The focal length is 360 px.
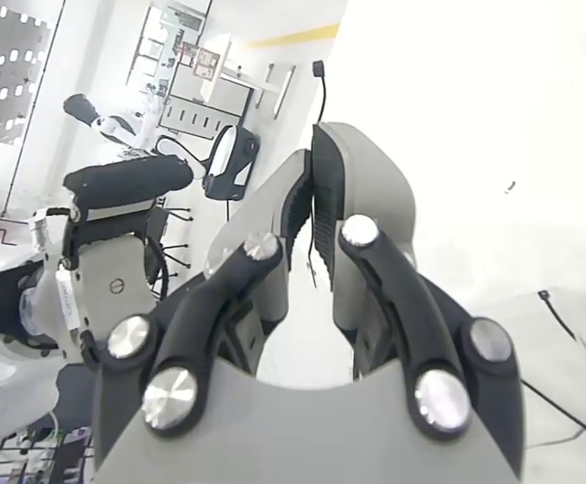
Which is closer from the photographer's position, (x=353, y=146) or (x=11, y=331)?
(x=353, y=146)

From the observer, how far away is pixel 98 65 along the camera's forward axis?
5819mm

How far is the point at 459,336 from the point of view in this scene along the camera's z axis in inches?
3.00

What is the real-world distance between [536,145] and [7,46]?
774.8 cm

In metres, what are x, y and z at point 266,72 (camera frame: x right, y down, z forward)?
(-0.269, -1.717, 3.352)

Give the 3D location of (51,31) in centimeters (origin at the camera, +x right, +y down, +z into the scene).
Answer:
(-406.5, -350.0, 549.4)

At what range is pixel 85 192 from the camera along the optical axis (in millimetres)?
195

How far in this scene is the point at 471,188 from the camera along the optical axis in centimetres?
32.7

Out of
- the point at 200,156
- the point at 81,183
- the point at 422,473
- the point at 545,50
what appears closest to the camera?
the point at 422,473

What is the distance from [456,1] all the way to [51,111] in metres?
7.340

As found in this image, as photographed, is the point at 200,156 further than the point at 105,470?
Yes

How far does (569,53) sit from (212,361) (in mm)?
338

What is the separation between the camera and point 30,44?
5508mm

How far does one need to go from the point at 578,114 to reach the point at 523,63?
75 millimetres

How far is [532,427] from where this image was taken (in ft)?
0.898

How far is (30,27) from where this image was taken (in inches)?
212.89

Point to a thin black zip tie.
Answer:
(319, 68)

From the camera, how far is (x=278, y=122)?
2815 millimetres
